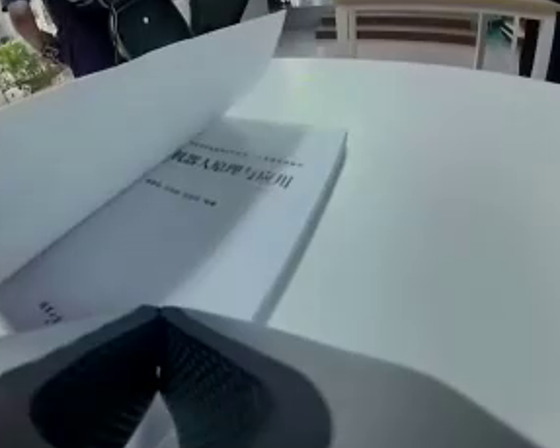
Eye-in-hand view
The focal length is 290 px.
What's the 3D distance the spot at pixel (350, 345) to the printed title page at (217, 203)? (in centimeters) 11.2 cm.
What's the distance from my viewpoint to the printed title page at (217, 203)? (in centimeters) 19.2 cm.
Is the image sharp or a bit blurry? The image is a bit blurry, with the small print hard to read.
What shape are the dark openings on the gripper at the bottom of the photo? They are rounded, elongated openings that meet near the middle.
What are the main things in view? An open book, a white tabletop, gripper fingers, part of a person and some plants.
